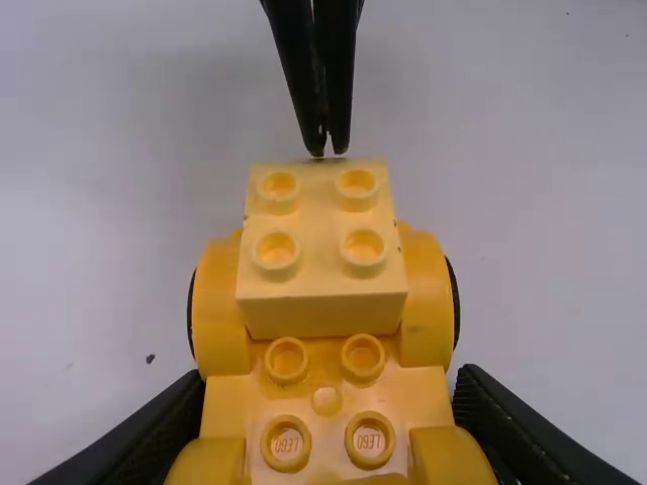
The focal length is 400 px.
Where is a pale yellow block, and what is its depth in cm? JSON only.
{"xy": [321, 237], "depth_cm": 8.2}
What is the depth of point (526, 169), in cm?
14.8
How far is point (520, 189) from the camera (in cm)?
14.2
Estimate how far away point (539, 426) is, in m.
0.068
